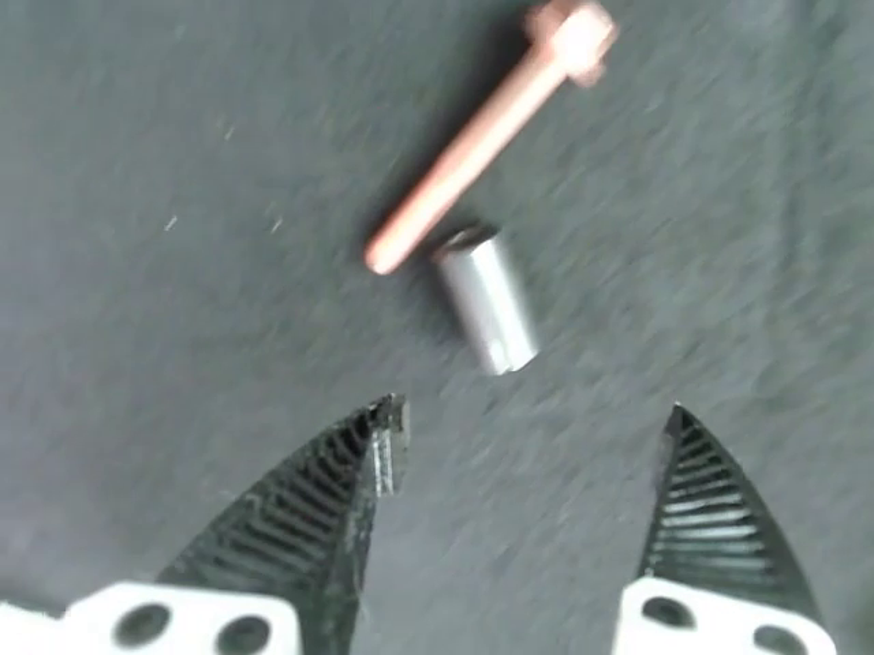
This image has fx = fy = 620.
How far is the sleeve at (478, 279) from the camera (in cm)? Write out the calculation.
Actual size ≈ 4.2 cm
Endpoints: (460, 230), (513, 370)
Size in pixels = √((513 - 460)² + (370 - 230)²) = 150 px
Distance = focal length · actual size / size in pixels = 620 · 4.2 / 150 = 17.4 cm
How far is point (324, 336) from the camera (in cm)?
18.4
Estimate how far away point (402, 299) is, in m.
0.180
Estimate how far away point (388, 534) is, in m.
0.216
